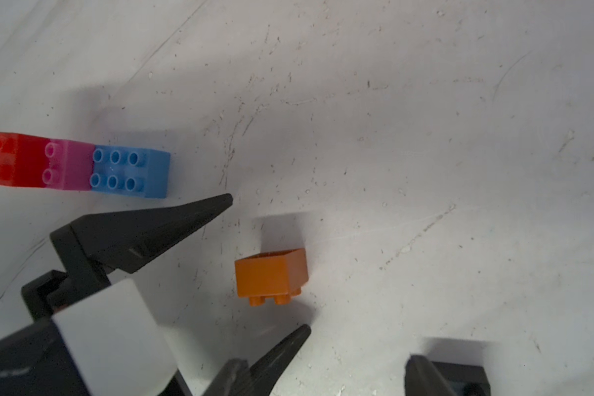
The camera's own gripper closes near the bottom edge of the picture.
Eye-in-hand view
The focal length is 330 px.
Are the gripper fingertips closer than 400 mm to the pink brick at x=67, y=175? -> yes
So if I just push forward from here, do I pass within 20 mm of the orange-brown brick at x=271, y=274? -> no
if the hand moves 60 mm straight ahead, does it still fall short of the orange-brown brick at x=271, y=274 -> yes
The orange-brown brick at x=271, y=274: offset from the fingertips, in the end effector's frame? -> 29 mm to the left, 32 mm down, 79 mm forward
